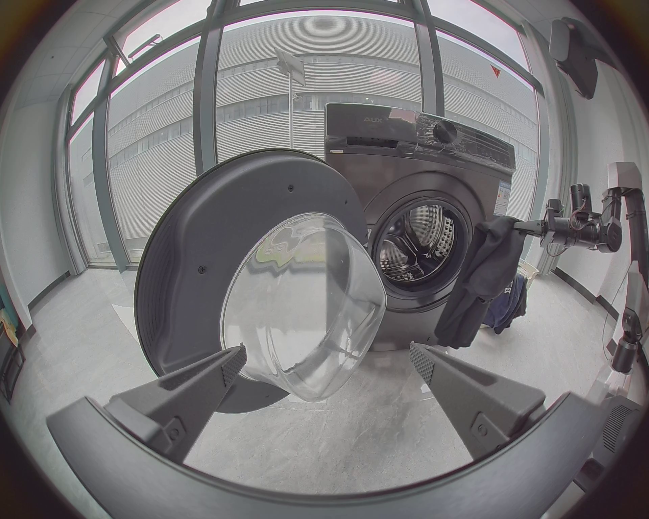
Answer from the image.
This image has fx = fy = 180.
Query: closer to camera: pixel (392,244) or pixel (241,308)? Tell me briefly.
Result: Weighing pixel (392,244) against pixel (241,308) for camera distance, the nearer is pixel (241,308).
Query: As seen in the photo, which lies farther from the camera: pixel (460,207) or pixel (350,136)? Tell me briefly.
Result: From the camera's viewpoint, the farther of pixel (460,207) and pixel (350,136) is pixel (460,207).
Query: Point to the swung-out door, then give the depth in inches.
Result: (256,271), 7.4 in
